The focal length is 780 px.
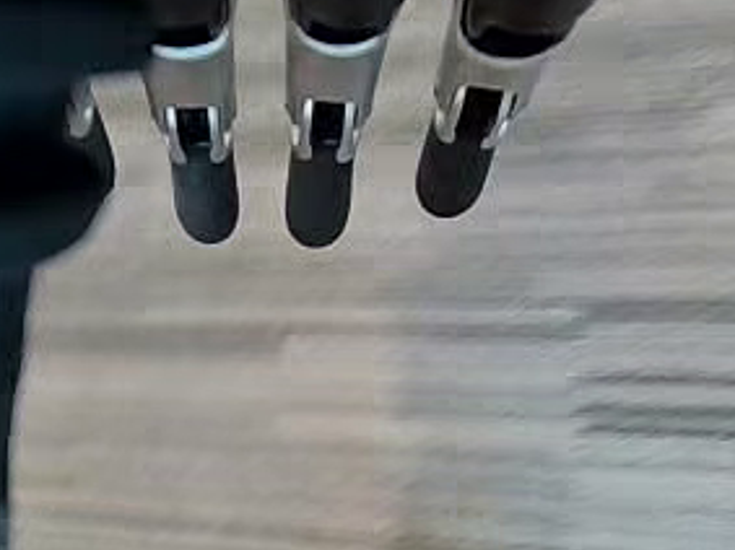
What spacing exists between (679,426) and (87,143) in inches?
22.50

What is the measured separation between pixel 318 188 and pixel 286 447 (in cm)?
47.3

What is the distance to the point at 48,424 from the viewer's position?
664 mm

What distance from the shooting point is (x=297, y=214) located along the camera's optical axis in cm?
18.6

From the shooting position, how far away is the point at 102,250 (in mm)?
732

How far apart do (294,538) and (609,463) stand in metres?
0.239

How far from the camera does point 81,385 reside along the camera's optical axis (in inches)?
26.57

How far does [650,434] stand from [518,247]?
17.4 centimetres

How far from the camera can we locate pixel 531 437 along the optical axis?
588 millimetres

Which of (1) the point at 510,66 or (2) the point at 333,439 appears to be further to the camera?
(2) the point at 333,439

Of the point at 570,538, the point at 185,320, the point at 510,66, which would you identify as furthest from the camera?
the point at 185,320

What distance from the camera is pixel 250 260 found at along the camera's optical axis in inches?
27.38

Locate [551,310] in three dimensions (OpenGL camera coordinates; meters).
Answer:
(0.139, -0.029, -0.623)

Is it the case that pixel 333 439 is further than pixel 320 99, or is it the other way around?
pixel 333 439

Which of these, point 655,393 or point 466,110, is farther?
point 655,393

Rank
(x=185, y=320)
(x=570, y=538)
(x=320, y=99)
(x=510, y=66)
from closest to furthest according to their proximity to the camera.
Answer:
(x=510, y=66)
(x=320, y=99)
(x=570, y=538)
(x=185, y=320)

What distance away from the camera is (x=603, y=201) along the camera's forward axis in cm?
65.1

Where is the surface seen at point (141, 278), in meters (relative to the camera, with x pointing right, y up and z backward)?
(-0.207, -0.002, -0.711)

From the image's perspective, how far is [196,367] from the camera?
26.18 inches

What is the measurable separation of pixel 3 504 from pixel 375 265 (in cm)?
59.4

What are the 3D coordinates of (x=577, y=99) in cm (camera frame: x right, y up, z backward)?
(16.4, 13.4, -68.9)

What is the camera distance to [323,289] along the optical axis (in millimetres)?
667

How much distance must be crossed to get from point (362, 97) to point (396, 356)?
0.482 metres
